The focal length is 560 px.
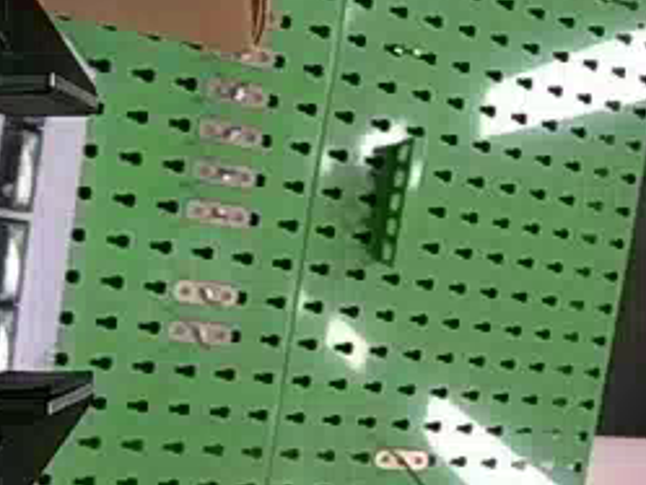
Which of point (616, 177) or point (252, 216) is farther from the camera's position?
point (616, 177)

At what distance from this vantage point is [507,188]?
0.794 m

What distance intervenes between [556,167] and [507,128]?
96 mm

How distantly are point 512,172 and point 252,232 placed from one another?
37.4 centimetres

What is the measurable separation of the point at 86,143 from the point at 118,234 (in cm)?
11.3

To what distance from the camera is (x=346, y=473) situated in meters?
0.769

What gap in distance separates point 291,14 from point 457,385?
551 mm

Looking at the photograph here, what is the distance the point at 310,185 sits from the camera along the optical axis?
2.393 ft

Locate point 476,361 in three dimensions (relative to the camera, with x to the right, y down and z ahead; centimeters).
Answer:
(22.4, 17.4, 81.0)

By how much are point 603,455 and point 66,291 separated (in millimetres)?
942

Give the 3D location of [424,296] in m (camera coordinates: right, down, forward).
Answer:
(0.141, 0.075, 0.773)

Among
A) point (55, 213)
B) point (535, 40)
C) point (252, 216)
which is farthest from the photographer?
point (535, 40)

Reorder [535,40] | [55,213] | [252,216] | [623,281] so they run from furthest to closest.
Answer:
[623,281] > [535,40] > [252,216] > [55,213]

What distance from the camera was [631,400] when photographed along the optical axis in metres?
0.954

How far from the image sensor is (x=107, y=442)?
27.52 inches

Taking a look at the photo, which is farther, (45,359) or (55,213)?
(45,359)

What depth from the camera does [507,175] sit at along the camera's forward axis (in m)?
0.786

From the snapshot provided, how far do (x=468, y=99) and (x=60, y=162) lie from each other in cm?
51.8

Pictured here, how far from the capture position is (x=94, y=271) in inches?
26.83

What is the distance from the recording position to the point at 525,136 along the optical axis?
788mm

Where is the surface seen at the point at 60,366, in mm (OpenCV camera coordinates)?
(-317, 151, 684)

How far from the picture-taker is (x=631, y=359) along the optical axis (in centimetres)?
94.1

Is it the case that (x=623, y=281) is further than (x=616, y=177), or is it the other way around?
(x=623, y=281)
